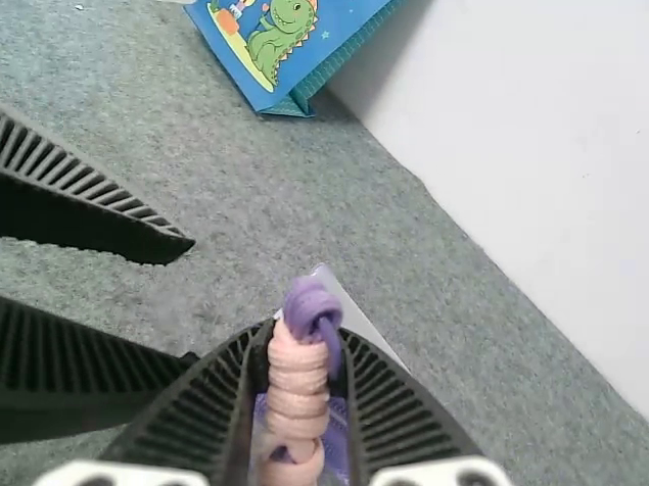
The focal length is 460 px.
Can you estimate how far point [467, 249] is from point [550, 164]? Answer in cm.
11.4 centimeters

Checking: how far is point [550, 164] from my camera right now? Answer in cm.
42.8 centimeters

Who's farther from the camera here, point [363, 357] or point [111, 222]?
Point [111, 222]

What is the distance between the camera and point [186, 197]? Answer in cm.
37.9 centimeters

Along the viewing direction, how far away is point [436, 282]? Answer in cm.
42.9 centimeters

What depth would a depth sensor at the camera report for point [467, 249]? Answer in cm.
48.3 centimeters

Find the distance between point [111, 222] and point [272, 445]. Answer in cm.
7.1 centimeters

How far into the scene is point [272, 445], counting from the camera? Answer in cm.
10.4 centimeters

